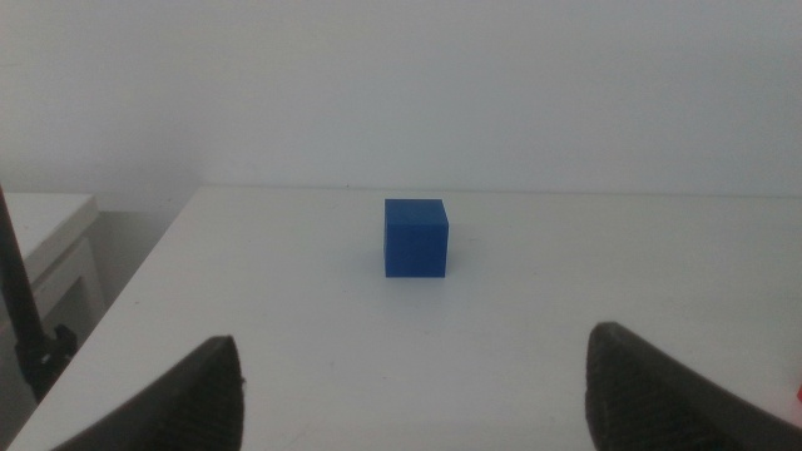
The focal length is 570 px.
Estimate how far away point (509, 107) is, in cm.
61.1
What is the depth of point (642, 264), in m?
0.519
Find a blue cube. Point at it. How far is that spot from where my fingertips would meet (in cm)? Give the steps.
Where the fingertips would meet: pixel (419, 373), depth ≈ 11.9 cm
Blue cube: pixel (416, 236), depth ≈ 47.0 cm
Forward = object depth − fingertip depth = 47.0 − 11.9 = 35.1 cm
Right of the fingertips ≈ 0.9 cm
Down from the fingertips ≈ -2.2 cm
Distance = √(forward² + right² + down²) = √(35.1² + 0.9² + (-2.2)²) = 35.2 cm
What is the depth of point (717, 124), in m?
0.622
